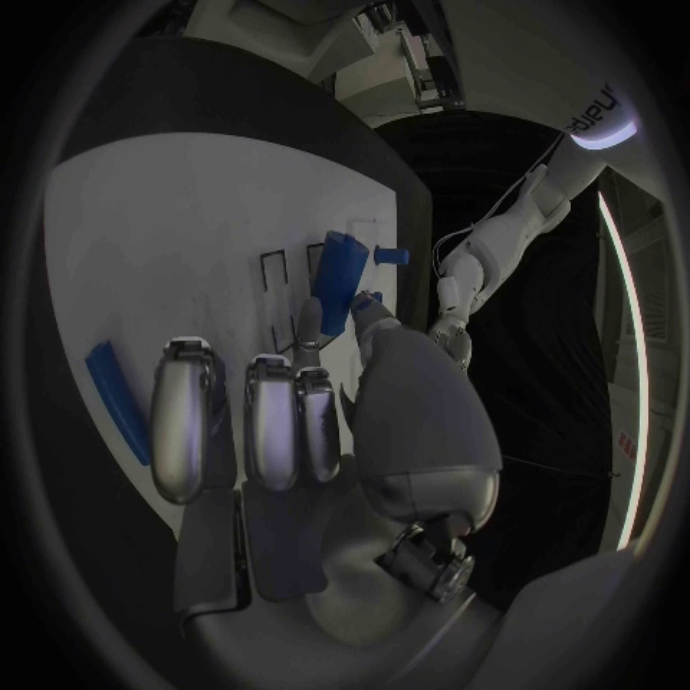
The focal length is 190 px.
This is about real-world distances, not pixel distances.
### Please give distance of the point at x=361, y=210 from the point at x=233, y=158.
15.4 cm

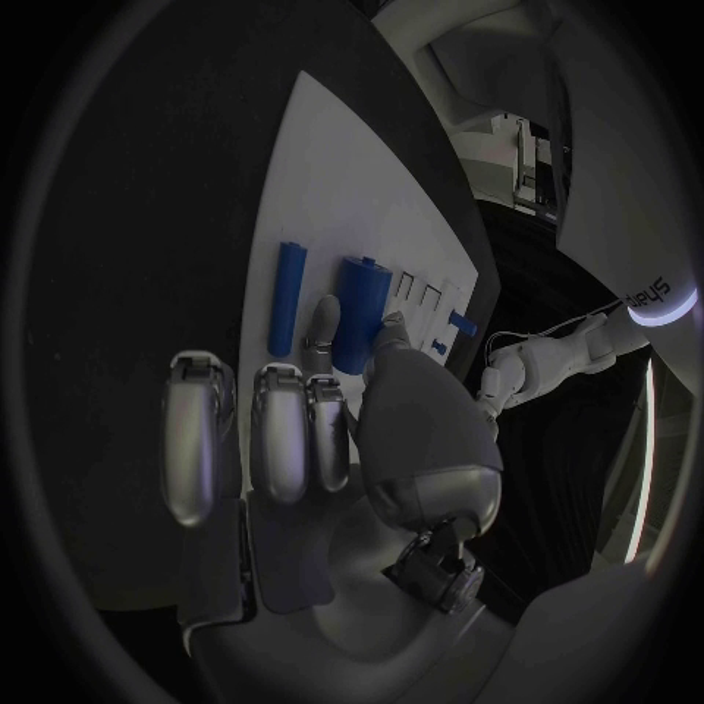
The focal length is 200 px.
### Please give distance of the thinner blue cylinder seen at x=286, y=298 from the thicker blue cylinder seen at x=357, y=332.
4.9 cm

